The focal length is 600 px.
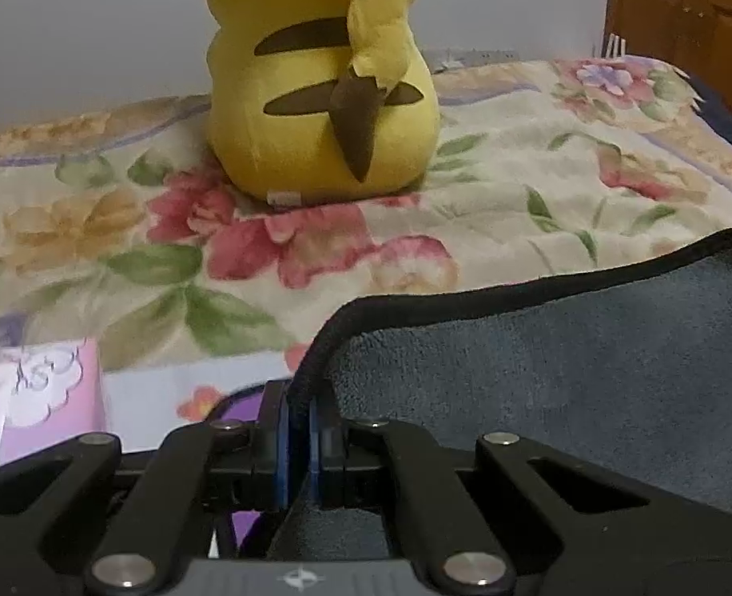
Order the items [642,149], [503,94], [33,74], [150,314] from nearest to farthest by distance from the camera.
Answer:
[150,314] < [642,149] < [503,94] < [33,74]

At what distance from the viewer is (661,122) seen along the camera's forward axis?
81.1 cm

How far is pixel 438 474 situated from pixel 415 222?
463 mm

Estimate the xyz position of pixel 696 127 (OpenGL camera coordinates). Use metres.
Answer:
(0.530, 0.256, -0.809)

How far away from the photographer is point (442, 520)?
0.239ft

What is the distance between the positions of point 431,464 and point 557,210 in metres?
0.526

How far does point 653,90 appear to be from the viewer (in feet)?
2.868

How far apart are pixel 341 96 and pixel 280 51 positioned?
0.253 feet

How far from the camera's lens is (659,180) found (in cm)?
65.5

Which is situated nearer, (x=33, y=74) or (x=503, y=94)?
(x=503, y=94)

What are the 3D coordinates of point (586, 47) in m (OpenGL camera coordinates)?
(0.745, 0.804, -1.743)

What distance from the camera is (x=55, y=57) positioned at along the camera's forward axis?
123.2 centimetres

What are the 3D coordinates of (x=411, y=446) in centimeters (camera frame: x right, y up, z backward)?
(0.8, -2.5, -9.8)

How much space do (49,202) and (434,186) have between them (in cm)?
40.2

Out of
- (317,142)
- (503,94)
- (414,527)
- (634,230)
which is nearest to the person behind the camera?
(414,527)

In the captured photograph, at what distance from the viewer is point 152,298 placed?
1.434 feet

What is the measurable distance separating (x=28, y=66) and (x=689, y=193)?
1423mm

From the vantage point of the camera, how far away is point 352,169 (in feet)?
1.711

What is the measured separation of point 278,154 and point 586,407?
0.380m

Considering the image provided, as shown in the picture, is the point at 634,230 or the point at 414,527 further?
the point at 634,230

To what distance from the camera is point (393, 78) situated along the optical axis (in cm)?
48.8

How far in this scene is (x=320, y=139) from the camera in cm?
50.5

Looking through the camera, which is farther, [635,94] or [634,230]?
[635,94]
